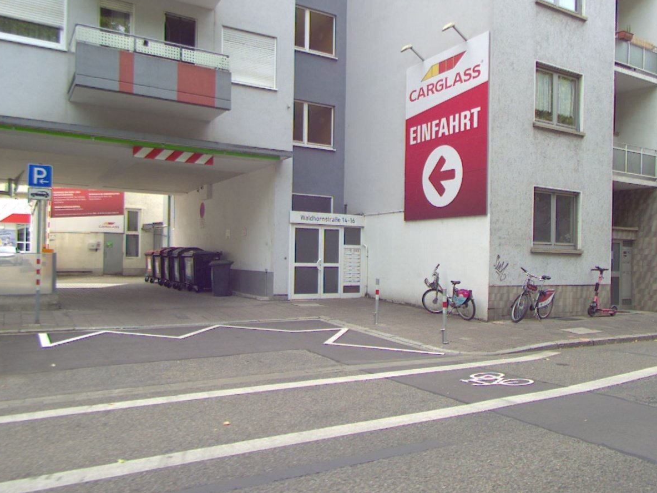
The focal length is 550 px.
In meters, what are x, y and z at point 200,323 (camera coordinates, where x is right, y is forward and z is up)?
(-2.52, 10.63, -1.45)

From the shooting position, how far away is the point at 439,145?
1360 cm

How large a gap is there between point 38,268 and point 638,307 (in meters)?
15.6

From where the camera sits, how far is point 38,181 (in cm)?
1052

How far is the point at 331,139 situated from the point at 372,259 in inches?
163

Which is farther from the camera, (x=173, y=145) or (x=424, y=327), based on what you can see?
(x=173, y=145)

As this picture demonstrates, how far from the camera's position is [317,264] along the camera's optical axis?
15911 mm

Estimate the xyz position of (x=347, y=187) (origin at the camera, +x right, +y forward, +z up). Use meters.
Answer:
(0.61, 17.43, 1.81)

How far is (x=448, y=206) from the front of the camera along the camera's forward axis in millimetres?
13282

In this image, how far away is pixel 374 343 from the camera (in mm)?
9198

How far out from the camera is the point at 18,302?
12.1 m

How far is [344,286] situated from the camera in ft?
54.4

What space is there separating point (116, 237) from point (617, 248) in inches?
891

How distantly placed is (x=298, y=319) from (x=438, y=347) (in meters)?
3.73

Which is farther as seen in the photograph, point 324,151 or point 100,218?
point 100,218

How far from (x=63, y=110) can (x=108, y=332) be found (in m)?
5.83

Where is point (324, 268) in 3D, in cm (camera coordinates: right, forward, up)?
(-12, 1619, -63)

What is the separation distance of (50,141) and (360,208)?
337 inches

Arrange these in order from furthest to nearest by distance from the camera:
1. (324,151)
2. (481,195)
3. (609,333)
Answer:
(324,151) > (481,195) > (609,333)

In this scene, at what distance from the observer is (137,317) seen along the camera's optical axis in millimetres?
11301

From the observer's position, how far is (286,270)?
50.7 ft

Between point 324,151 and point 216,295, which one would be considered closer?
point 216,295

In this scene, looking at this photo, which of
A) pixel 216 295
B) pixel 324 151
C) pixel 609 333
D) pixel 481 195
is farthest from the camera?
pixel 324 151
